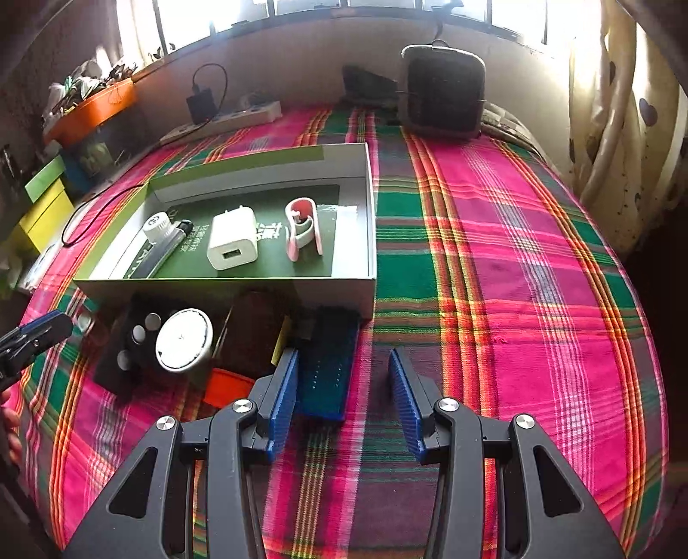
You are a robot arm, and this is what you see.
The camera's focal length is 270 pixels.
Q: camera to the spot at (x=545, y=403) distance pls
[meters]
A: Roughly 0.101 m.
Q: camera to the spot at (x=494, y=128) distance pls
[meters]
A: Roughly 0.316 m.
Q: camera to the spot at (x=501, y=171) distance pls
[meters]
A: Roughly 0.247 m.
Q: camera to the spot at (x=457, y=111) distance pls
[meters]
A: Roughly 0.262 m.
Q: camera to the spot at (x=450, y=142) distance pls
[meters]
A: Roughly 0.294 m.
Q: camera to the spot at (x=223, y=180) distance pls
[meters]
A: Roughly 0.226 m.
